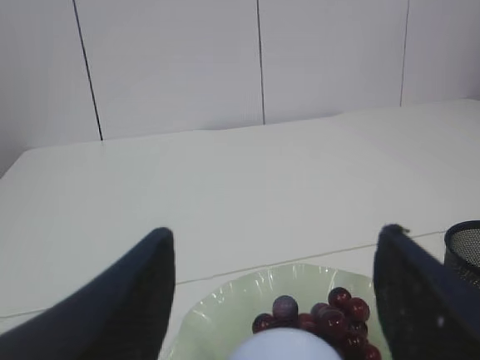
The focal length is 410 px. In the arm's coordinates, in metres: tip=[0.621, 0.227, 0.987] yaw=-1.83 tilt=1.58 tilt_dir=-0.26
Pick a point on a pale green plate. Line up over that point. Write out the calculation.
Pale green plate: at (217, 324)
Going straight down, the gripper lands at: (274, 343)
Gap right in the image ~ -0.048 m
Gap up in the image ~ 0.185 m
Image right, in the arm's axes = (cos(yaw), sin(yaw)) = (cos(-1.83), sin(-1.83)) = (-0.256, -0.967)
Image up, in the arm's axes = (-sin(yaw), cos(yaw)) = (0.967, -0.256)
Move = gap right * image right + gap up * image up = -0.048 * (-0.256, -0.967) + 0.185 * (0.967, -0.256) = (0.191, -0.001) m
Target = tip + move = (0.621, 0.227) + (0.191, -0.001) = (0.812, 0.226) m
Length of the move = sqrt(0.191**2 + (-0.001)**2) = 0.191 m
Lined up before moving (within 0.02 m)? 0.191 >= 0.02, so no
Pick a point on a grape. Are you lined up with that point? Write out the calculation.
Grape: at (338, 297)
Going straight down, the gripper lands at: (274, 343)
Gap right in the image ~ 0.051 m
Gap up in the image ~ 0.152 m
Image right, in the arm's axes = (cos(yaw), sin(yaw)) = (cos(-1.83), sin(-1.83)) = (-0.256, -0.967)
Image up, in the arm's axes = (-sin(yaw), cos(yaw)) = (0.967, -0.256)
Move = gap right * image right + gap up * image up = 0.051 * (-0.256, -0.967) + 0.152 * (0.967, -0.256) = (0.134, -0.088) m
Target = tip + move = (0.621, 0.227) + (0.134, -0.088) = (0.755, 0.139) m
Length of the move = sqrt(0.134**2 + (-0.088)**2) = 0.160 m
Lined up (within 0.02 m)? 0.160 >= 0.02, so no
